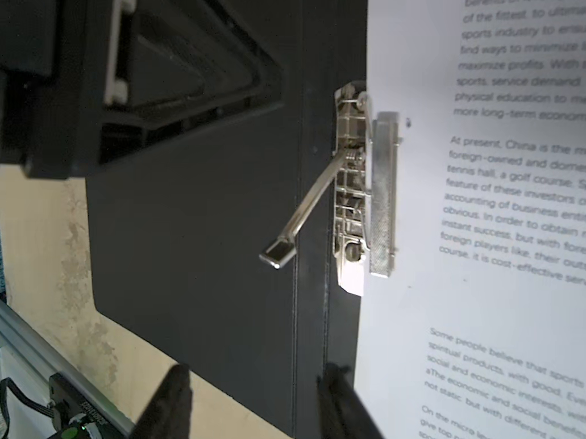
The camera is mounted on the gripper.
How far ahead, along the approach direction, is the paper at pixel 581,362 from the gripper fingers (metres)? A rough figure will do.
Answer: 0.04 m
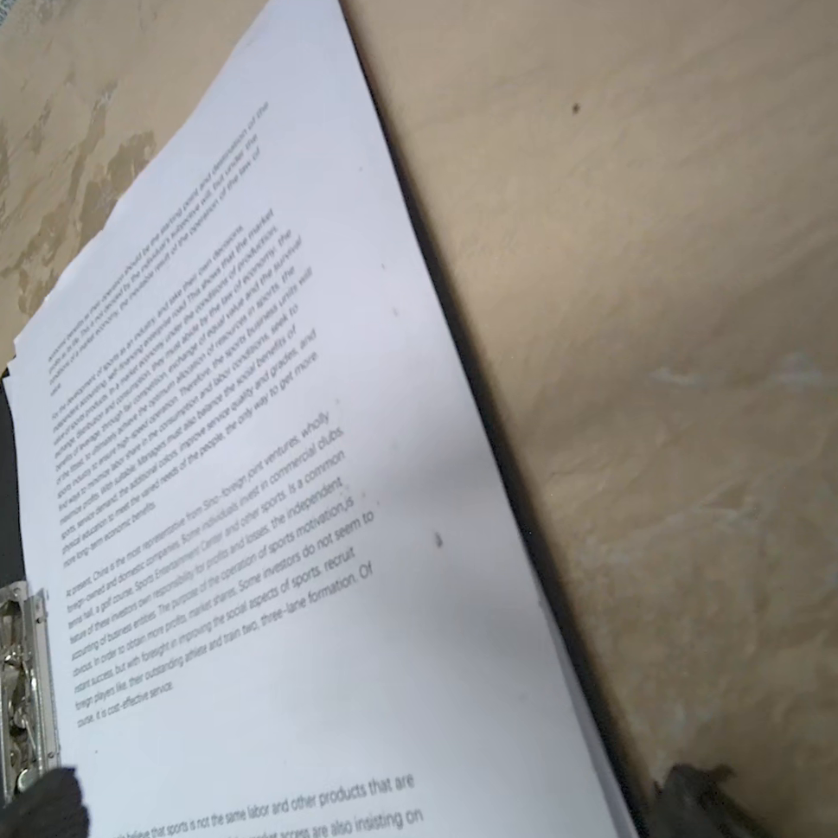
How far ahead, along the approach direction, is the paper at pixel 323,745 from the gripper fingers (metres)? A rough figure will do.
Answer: 0.04 m
